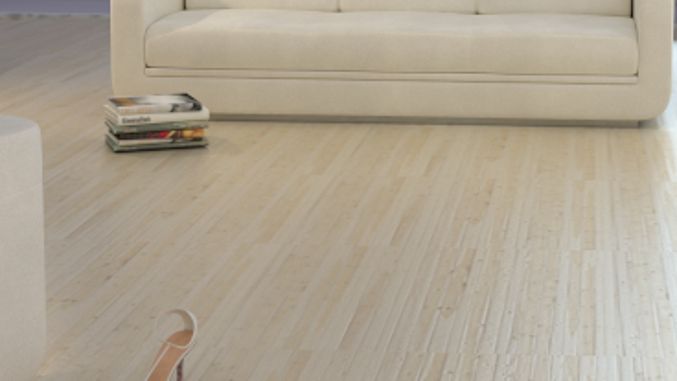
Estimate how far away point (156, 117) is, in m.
5.804
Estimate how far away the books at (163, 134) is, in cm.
583.5
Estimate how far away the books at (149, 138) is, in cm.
583.0
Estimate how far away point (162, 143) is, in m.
5.825
